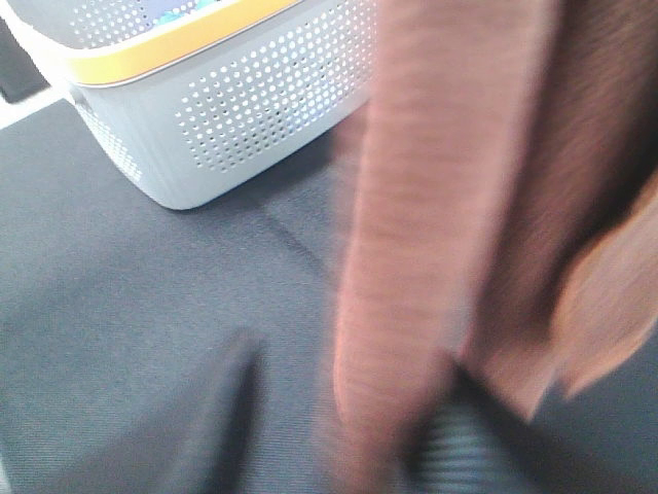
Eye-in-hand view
Depth reading at the surface at x=113, y=333? Report lengths in centimetres.
About 46.7 cm.
Estimate the distance from the camera to the surface at x=30, y=341. Report lengths in centimetres.
About 47.4 cm.
How far from the camera would you say the surface at x=210, y=100 is? Report lengths in centimetres.
About 46.7 cm.
How far back from the surface at x=330, y=306 is the surface at x=179, y=211 along the optical axis? Report lengths in centimetres.
About 10.3 cm.
